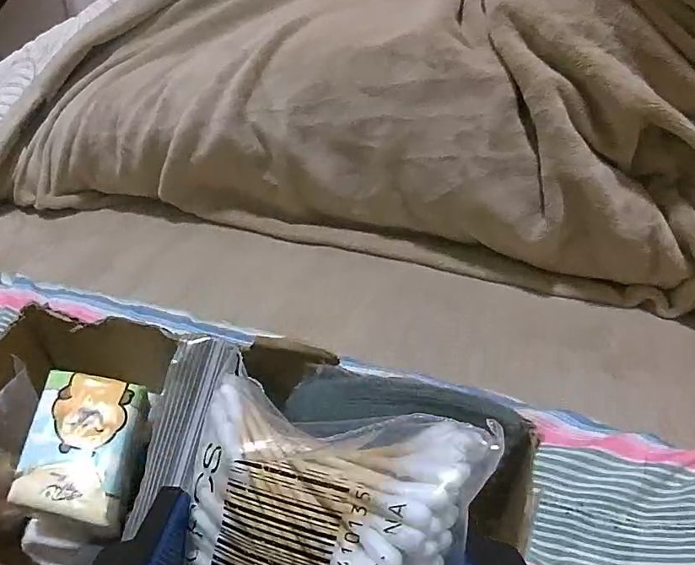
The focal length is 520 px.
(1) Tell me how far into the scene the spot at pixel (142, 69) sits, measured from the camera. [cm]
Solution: 47.0 cm
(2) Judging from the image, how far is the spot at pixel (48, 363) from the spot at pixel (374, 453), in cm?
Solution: 23.2 cm
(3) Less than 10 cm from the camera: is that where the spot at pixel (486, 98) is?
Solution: nope
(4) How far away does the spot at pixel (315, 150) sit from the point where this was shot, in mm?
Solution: 390 mm
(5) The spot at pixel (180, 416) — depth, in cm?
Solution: 11.9 cm
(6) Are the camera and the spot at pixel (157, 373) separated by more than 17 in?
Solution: nope
